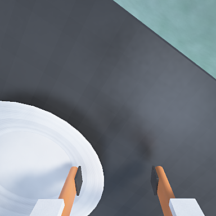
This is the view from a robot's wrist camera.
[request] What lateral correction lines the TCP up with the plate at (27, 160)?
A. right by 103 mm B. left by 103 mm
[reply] B. left by 103 mm
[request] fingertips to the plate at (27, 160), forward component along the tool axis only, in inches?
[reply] 0.5 in
